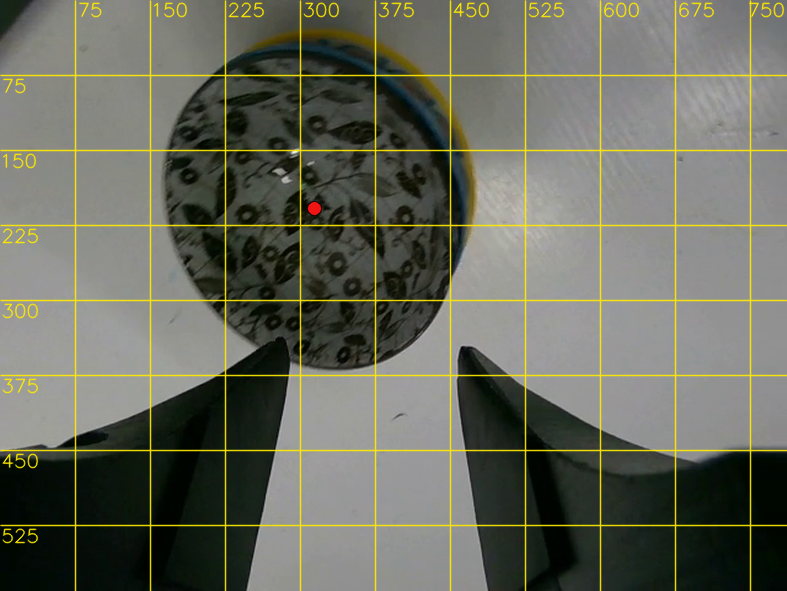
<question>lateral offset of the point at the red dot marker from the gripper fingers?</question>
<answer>31 millimeters to the left</answer>
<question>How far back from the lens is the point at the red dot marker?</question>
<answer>222 millimeters</answer>
